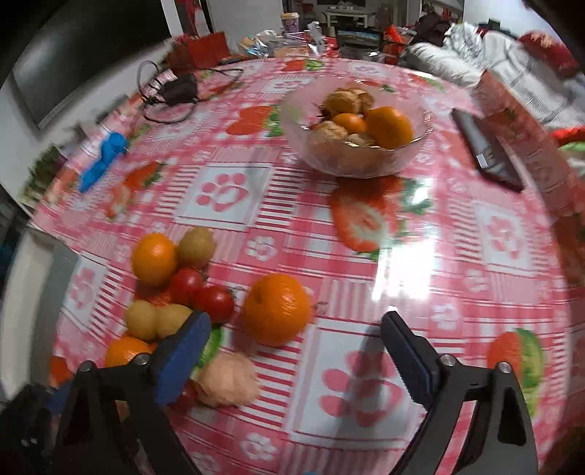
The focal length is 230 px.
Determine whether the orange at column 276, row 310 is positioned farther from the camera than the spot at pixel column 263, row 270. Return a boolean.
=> False
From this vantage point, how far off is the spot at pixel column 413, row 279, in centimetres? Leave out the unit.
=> 12.8
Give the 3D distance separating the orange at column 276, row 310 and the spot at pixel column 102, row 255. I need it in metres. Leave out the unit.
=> 0.188
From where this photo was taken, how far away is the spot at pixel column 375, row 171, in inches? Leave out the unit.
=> 5.9
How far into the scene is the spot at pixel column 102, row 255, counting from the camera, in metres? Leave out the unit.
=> 0.160
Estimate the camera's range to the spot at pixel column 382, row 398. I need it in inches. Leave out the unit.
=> 3.8
